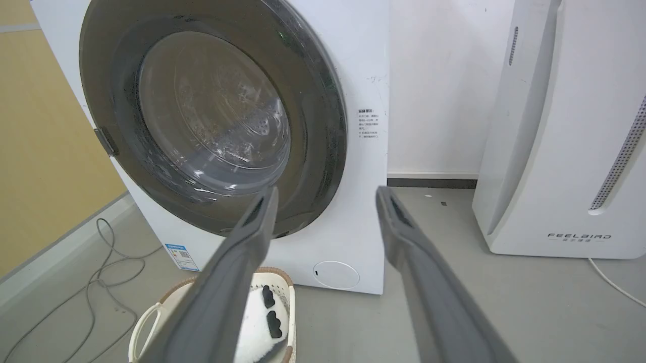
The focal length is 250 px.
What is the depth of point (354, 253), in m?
0.54
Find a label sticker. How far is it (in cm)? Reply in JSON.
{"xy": [369, 116], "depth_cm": 36.9}
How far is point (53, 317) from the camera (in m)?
0.68
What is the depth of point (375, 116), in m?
0.37
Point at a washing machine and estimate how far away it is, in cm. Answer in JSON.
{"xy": [229, 88], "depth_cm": 43.4}
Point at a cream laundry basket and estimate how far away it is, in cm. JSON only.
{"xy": [270, 276], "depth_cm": 55.9}
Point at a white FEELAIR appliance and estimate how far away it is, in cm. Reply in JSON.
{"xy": [559, 200], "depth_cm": 54.0}
